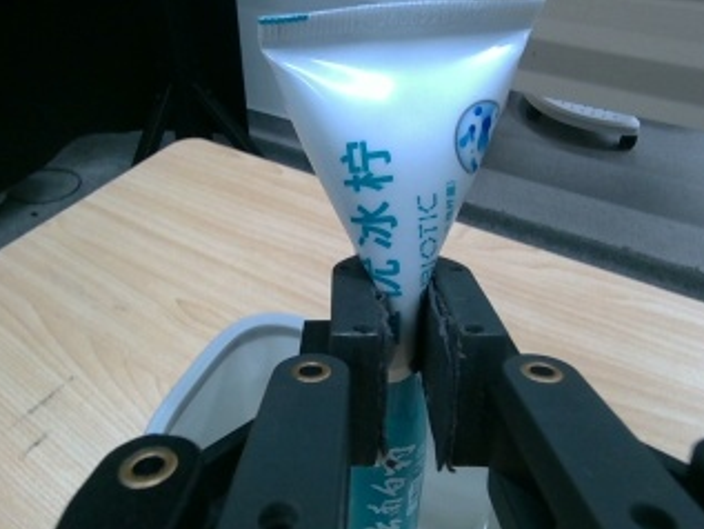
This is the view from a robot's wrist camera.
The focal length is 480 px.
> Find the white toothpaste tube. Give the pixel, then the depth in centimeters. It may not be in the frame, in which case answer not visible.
(x=389, y=132), 8 cm
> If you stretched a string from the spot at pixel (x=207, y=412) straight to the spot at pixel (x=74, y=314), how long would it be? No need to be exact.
~21 cm.
